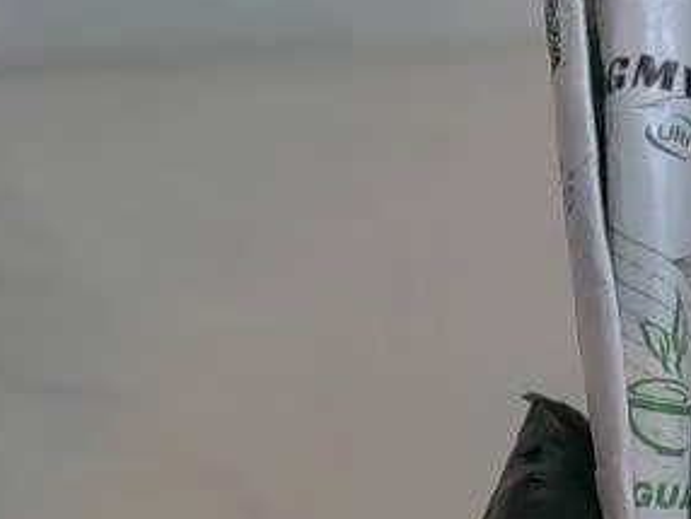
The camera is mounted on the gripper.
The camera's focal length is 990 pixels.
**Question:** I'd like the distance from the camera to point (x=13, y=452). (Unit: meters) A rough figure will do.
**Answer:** 0.47 meters

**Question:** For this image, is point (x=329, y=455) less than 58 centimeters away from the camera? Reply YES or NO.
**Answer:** YES

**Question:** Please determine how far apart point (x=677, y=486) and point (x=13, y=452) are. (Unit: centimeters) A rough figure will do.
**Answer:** 44 centimeters

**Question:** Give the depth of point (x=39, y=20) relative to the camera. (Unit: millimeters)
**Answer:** 867 millimeters

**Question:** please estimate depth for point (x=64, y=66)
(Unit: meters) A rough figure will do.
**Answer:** 0.87 meters

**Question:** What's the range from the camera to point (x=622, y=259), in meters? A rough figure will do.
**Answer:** 0.08 meters

